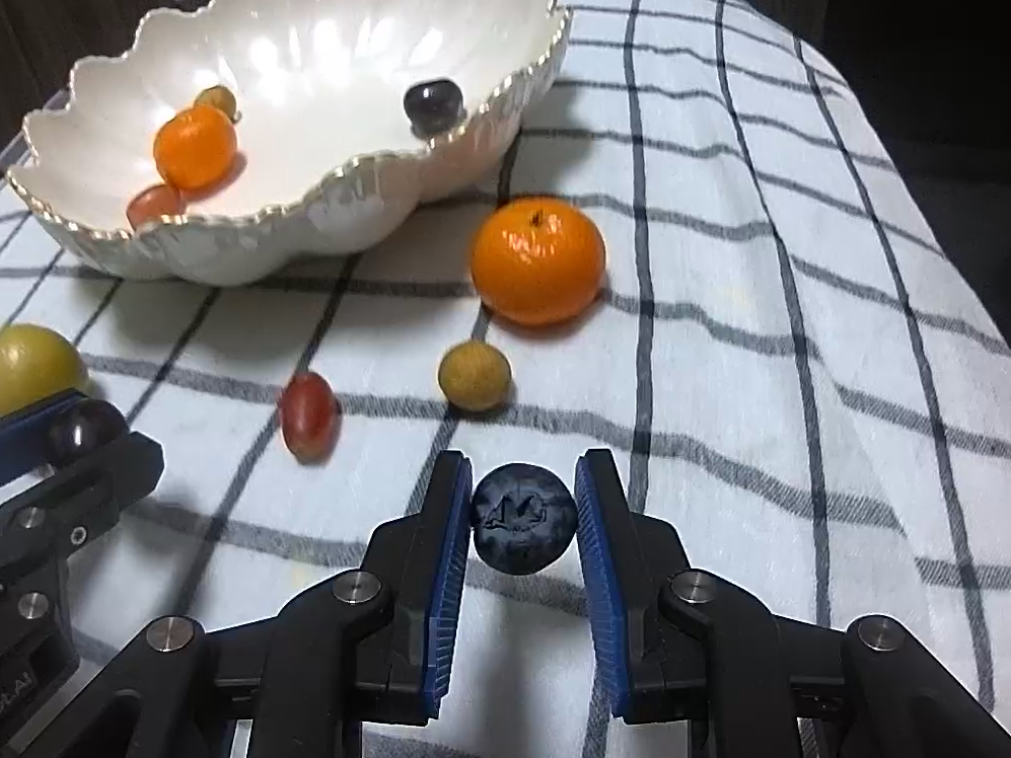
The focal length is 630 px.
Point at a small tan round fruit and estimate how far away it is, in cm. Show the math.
Position in the image: (476, 377)
Edges: (438, 376), (511, 376)
Span in the image = 511 − 438 = 73 px
Physical span ≈ 2.2 cm
Depth = focal length × physical span / span in the image = 630 × 2.2 / 73 = 19.0 cm
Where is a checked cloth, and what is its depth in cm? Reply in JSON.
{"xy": [786, 368], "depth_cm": 19.1}
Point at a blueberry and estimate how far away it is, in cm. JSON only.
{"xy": [521, 505], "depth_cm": 10.8}
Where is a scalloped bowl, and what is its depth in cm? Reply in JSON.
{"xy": [318, 52], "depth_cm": 36.1}
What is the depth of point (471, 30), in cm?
32.9
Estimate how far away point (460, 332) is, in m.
0.221
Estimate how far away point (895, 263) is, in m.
0.220
